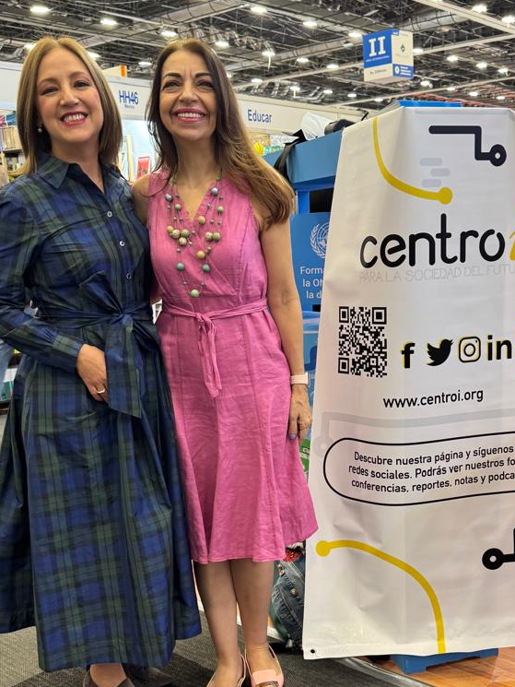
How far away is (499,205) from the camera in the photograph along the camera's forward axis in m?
2.03

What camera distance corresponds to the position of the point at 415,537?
81.1 inches

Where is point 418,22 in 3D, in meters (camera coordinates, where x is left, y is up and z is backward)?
(-2.99, 5.89, -15.25)

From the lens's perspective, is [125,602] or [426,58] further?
[426,58]

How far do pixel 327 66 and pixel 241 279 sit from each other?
1782cm

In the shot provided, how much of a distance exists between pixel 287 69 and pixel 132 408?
737 inches

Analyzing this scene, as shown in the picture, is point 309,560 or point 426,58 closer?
point 309,560

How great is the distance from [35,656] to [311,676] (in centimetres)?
87

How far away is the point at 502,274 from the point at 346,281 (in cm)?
40

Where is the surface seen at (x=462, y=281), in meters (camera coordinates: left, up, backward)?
(-0.52, 0.15, -2.03)

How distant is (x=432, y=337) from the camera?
6.64 ft

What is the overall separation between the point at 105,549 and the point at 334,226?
3.27 ft

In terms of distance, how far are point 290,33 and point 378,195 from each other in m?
15.0

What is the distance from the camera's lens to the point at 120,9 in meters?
14.0

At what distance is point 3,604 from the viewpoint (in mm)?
1907

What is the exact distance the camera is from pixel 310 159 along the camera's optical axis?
2382mm

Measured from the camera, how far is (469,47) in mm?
16871

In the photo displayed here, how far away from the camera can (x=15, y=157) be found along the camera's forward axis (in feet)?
25.7

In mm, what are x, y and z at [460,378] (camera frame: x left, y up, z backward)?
(-527, -92, -2054)

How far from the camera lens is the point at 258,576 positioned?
2.03 metres

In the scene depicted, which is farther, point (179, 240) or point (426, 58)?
point (426, 58)
